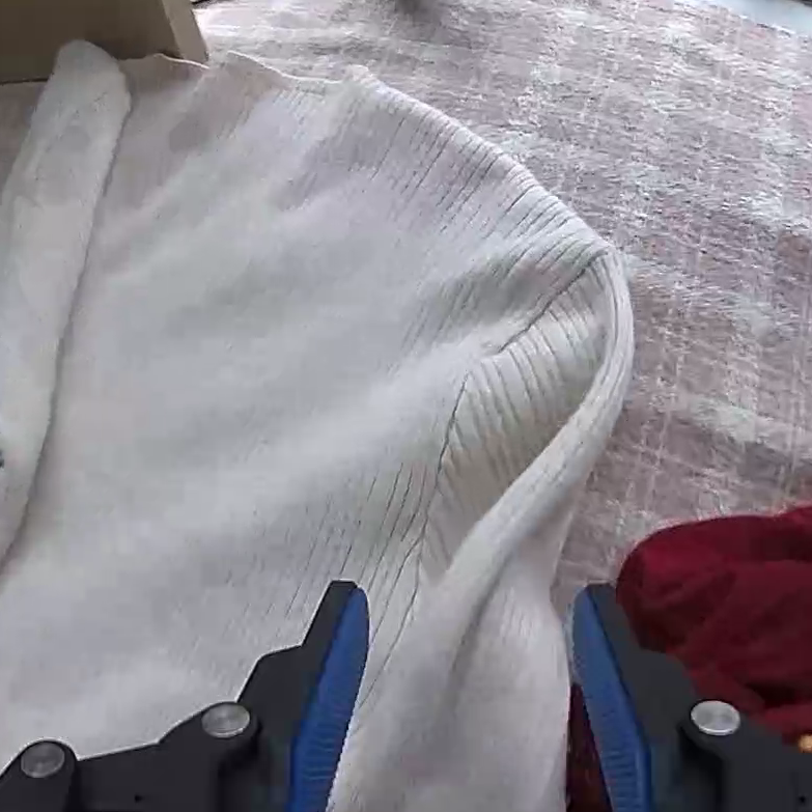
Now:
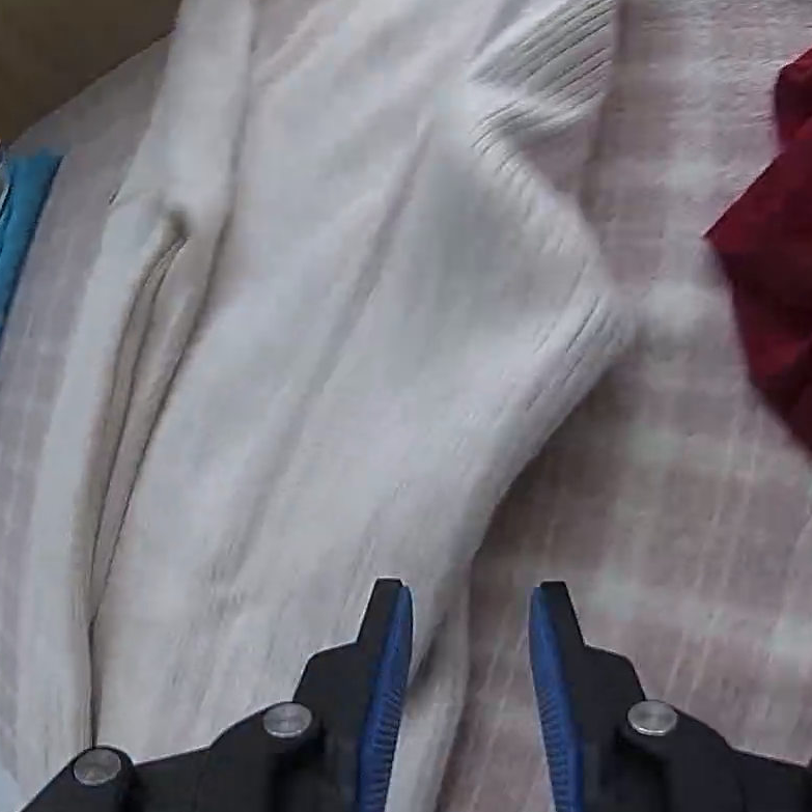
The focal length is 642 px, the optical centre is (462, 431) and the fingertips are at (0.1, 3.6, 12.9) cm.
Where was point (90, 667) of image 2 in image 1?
out of view
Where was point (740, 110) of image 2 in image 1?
[600, 558]
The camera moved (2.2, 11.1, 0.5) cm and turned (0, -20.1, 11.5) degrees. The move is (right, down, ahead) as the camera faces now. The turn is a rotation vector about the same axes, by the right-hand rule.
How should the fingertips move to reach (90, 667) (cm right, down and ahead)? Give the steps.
Same point in image 1: out of view, so can't triangulate
Depth ≈ 23.1 cm
Right of the camera ≈ -16.2 cm
Down from the camera ≈ 10.3 cm
From the fingertips = (right, down, depth) - fingertips = (-16.2, 10.3, 23.1) - (0.1, 3.6, 12.9) = (-16.3, 6.7, 10.2) cm
Would closing now pinch that exact spot? no
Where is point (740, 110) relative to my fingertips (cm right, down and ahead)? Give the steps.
Same point in image 1: (600, 558)
Lens distortion: too large to triangulate
Depth ≈ 14.2 cm
Right of the camera ≈ 7.3 cm
Down from the camera ≈ -8.4 cm
From the fingertips = (right, down, depth) - fingertips = (7.3, -8.4, 14.2) - (0.1, 3.6, 12.9) = (7.2, -12.0, 1.3) cm
Would closing now pinch that exact spot? no
